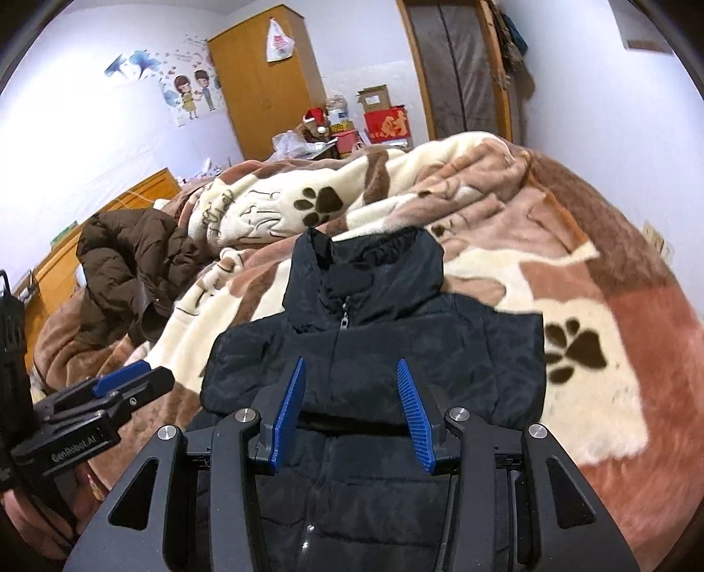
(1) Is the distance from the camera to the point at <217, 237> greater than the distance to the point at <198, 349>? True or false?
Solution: True.
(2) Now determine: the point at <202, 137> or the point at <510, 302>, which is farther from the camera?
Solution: The point at <202, 137>.
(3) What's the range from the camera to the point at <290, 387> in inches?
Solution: 3.7 inches.
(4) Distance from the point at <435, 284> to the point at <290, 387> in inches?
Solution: 13.3 inches.
